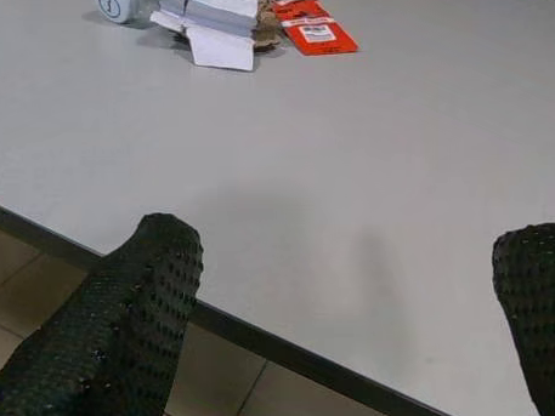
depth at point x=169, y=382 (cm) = 8.5
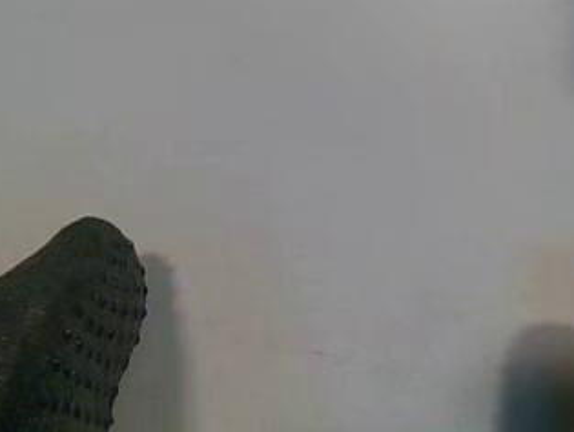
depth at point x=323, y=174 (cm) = 12.4
